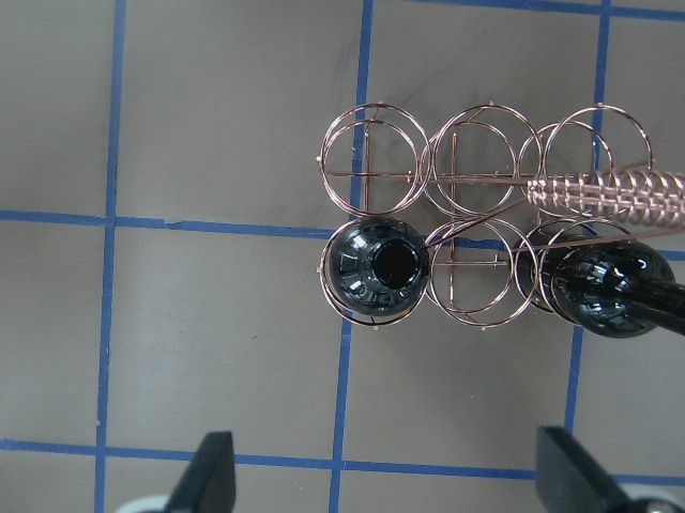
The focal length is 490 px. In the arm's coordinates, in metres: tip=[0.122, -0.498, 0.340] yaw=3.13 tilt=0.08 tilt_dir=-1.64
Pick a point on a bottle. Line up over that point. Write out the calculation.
Bottle: pixel (379, 262)
Spot straight below the gripper: (356, 308)
Gap right in the image ≈ 0.006 m
Gap up in the image ≈ 0.055 m
Image right, in the arm's axes = (cos(yaw), sin(yaw)) = (cos(3.13), sin(3.13)) = (-1.000, 0.012)
Image up, in the arm's axes = (-sin(yaw), cos(yaw)) = (-0.012, -1.000)
Move = gap right × image right + gap up × image up = 0.006 × (-1.000, 0.012) + 0.055 × (-0.012, -1.000) = (-0.007, -0.055) m
Target = tip + move = (0.122, -0.498) + (-0.007, -0.055) = (0.115, -0.553) m
Length of the move = √((-0.007)² + (-0.055)²) = 0.055 m
Already lined up (within 0.02 m)? 0.055 ≥ 0.02, so no
